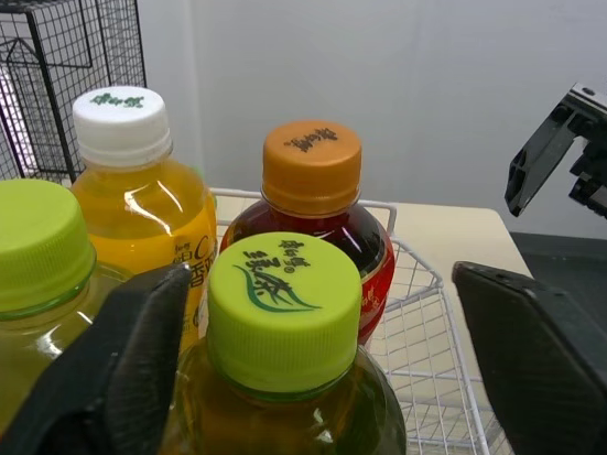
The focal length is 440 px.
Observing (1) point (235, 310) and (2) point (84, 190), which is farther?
(2) point (84, 190)

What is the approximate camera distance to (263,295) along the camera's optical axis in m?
0.08

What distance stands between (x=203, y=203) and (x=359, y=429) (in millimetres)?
109

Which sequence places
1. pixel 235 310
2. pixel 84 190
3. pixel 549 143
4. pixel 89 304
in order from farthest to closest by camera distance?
pixel 549 143 → pixel 84 190 → pixel 89 304 → pixel 235 310

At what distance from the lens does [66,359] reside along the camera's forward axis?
2.50 inches

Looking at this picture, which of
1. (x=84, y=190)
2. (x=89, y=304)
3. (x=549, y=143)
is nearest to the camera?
(x=89, y=304)

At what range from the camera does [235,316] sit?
0.07 metres

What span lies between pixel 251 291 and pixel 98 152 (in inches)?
3.60

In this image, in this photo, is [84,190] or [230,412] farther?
[84,190]

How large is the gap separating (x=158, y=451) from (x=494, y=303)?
6.9 centimetres

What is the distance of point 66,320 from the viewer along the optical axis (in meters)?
0.10

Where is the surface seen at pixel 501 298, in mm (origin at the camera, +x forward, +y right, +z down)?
(83, 38, 13)

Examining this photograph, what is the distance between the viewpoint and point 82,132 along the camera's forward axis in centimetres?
14.0

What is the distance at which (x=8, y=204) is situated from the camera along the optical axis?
0.10 metres

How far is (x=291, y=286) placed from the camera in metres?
0.08

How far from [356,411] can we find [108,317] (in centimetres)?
5.7

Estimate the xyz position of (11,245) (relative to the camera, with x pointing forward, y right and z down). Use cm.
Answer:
(8.6, -6.0, 0.4)

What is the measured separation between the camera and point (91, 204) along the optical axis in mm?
150

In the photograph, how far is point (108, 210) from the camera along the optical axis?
149 millimetres

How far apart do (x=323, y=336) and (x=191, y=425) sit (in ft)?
0.14

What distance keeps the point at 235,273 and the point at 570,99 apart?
0.690 feet

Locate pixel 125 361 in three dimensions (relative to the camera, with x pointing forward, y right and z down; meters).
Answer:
(0.062, -0.026, 0.020)

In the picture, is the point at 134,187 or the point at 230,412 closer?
the point at 230,412
